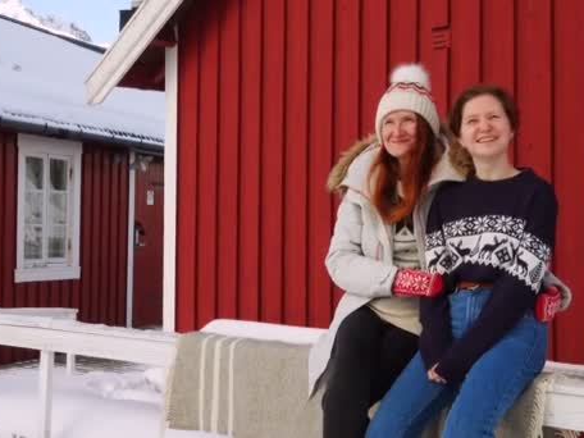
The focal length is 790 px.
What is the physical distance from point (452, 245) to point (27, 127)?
23.1 feet

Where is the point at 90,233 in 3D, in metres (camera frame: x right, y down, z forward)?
(-2.57, 0.19, 10.03)

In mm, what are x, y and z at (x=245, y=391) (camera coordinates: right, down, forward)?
(-186, 685, 3140)

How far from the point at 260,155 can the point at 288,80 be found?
0.59 m

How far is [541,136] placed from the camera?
4.75 metres

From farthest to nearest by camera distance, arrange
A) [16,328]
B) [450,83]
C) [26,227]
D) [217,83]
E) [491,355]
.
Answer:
[26,227]
[217,83]
[450,83]
[16,328]
[491,355]

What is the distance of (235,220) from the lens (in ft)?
19.5

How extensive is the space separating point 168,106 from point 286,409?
12.4ft

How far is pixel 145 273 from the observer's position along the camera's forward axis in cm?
1142

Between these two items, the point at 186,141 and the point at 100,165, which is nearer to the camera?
the point at 186,141

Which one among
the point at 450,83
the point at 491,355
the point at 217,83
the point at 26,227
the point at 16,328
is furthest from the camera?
the point at 26,227

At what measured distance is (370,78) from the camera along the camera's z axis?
538 centimetres

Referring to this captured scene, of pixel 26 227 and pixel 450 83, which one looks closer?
pixel 450 83

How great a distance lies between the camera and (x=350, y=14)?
5.48m

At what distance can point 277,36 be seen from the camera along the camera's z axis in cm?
580

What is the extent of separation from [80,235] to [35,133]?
1.49m

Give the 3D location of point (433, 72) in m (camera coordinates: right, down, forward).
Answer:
(0.91, -0.95, 5.11)

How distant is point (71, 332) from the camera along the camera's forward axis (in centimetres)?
395

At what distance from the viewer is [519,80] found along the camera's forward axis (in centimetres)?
484

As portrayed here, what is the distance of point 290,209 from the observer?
5691 mm

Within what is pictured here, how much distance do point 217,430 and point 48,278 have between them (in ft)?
22.3

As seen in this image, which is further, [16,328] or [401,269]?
[16,328]

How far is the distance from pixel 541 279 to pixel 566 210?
249cm
